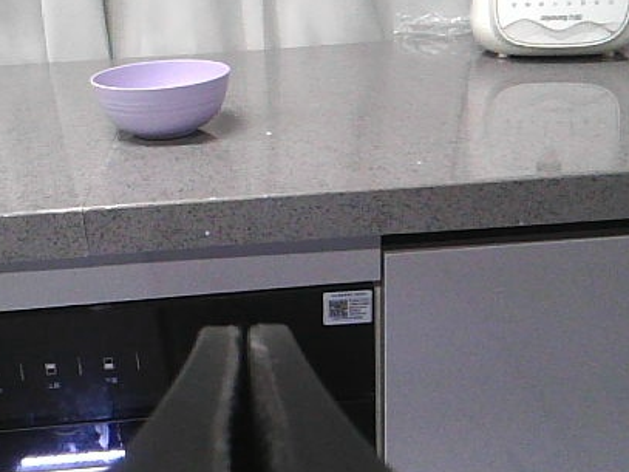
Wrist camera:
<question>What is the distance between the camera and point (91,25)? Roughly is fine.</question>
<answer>around 44 in</answer>
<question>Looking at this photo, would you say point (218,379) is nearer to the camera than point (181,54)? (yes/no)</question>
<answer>yes</answer>
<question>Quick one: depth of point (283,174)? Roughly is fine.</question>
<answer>around 24 in</answer>
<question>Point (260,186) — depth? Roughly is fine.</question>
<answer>around 23 in</answer>
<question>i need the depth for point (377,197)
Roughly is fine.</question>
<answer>around 23 in</answer>
